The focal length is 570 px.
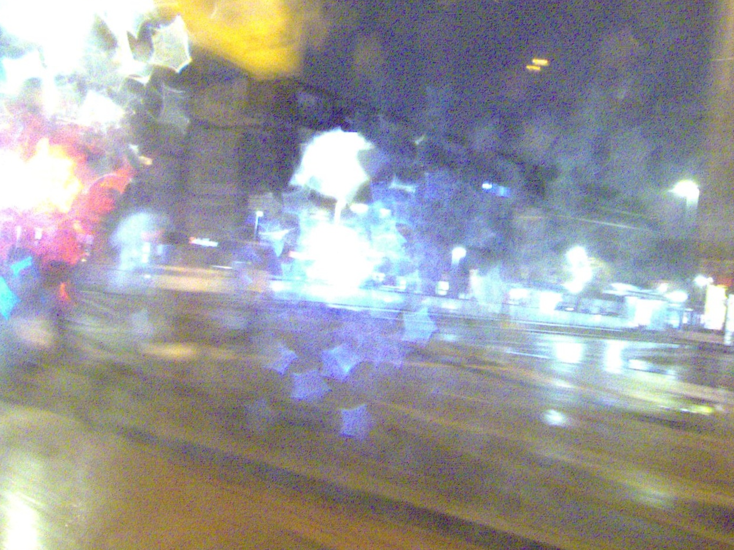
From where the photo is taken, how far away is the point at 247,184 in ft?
147

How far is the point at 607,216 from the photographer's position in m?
80.4

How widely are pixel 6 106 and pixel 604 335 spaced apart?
118 feet

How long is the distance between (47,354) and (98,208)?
3741 centimetres

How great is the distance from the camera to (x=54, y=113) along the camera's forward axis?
23.3 feet

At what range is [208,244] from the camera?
558cm

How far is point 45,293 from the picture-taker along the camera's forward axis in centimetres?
630

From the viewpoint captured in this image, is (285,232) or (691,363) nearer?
(691,363)

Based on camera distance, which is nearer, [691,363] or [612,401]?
[691,363]

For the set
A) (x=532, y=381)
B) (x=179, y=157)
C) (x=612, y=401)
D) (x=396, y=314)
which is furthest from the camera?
(x=179, y=157)

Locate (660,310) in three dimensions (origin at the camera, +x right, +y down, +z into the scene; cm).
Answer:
(1114, 130, 2216)

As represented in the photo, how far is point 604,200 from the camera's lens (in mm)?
79352

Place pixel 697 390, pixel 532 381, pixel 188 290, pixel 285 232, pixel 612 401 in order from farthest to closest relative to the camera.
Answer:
pixel 285 232, pixel 532 381, pixel 612 401, pixel 697 390, pixel 188 290

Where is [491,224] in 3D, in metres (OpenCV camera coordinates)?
(14.69, -5.73, 68.80)

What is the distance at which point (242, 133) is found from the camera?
223 inches

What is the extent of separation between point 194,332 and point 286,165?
126 feet

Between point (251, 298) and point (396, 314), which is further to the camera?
point (396, 314)

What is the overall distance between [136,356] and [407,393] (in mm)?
3702

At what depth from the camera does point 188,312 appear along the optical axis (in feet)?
18.0

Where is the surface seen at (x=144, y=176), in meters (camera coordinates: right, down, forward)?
(-15.51, -6.60, 39.60)

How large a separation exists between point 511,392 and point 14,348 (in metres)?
6.41

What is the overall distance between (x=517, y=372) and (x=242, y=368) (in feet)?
21.2

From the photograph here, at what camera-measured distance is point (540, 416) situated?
21.4 feet
